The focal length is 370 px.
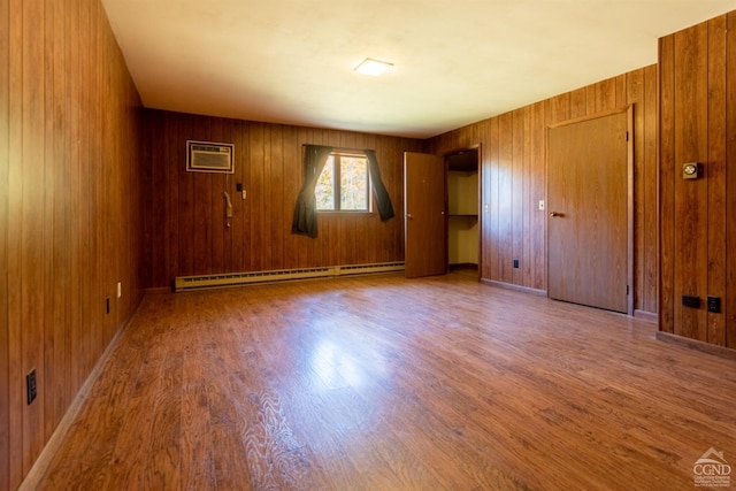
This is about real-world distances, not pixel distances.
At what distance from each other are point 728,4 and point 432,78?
2.17 m

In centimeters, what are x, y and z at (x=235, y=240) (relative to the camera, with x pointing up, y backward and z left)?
(7, -521, 188)

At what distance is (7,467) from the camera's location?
1.11m

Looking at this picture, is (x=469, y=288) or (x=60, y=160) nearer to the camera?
(x=60, y=160)

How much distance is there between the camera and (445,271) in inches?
251

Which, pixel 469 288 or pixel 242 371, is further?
pixel 469 288

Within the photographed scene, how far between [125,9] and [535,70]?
3.42 m

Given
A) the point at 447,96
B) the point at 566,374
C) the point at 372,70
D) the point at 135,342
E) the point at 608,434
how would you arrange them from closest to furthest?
the point at 608,434
the point at 566,374
the point at 135,342
the point at 372,70
the point at 447,96

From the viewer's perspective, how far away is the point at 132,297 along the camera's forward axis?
3.65 m

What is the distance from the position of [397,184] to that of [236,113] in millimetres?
2849

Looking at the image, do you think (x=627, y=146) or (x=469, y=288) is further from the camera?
(x=469, y=288)

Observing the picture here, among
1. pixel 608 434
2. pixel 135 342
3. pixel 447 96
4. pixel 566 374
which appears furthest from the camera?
pixel 447 96

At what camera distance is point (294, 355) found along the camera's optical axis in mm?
2504

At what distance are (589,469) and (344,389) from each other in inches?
45.2

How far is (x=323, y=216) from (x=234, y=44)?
10.3 feet

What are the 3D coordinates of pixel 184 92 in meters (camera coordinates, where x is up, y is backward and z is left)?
(1.70, -4.09, 2.04)

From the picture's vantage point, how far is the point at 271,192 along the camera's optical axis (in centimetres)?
545

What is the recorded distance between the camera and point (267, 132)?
5.41m

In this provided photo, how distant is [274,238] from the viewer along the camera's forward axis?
18.0 feet

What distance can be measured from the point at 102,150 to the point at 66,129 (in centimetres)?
82

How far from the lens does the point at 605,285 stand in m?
3.77

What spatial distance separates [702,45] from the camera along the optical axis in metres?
2.64

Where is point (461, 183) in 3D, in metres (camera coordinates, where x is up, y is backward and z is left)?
(1.22, -7.23, -1.84)
